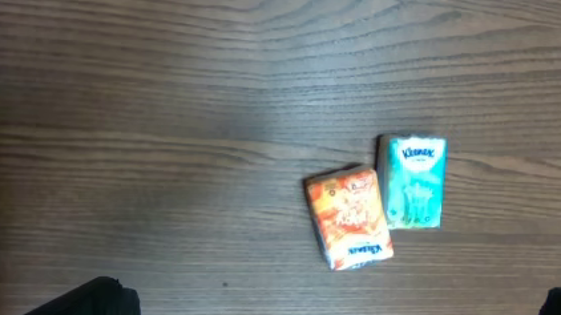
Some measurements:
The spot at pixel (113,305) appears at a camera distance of 9.8 cm.
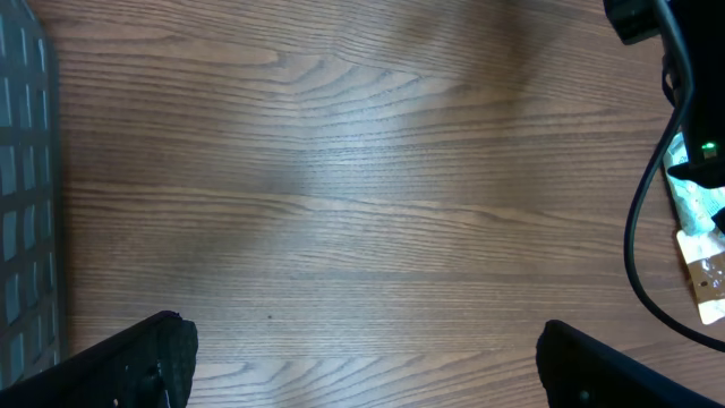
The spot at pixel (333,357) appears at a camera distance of 36.7 cm.
